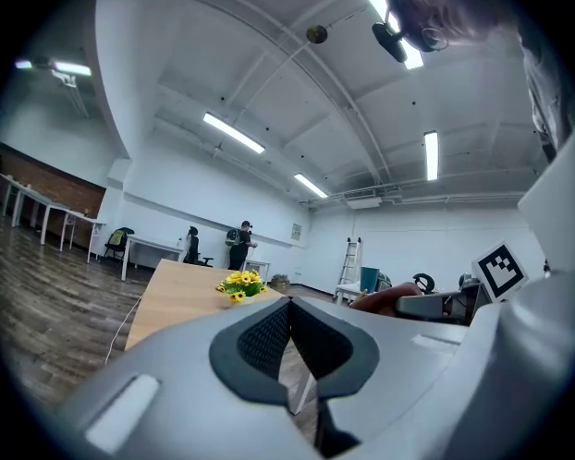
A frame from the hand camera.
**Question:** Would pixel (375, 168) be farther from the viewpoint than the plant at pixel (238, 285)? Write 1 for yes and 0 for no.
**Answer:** 1

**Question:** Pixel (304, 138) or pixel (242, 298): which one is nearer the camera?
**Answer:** I'd say pixel (242, 298).

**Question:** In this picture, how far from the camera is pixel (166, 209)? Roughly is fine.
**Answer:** It's roughly 8 feet from the lens.

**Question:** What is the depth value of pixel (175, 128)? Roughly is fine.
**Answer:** About 7 feet.

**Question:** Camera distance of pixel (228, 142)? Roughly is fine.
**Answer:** 9 feet.

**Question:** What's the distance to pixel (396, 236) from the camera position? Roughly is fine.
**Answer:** About 11 feet from the camera.

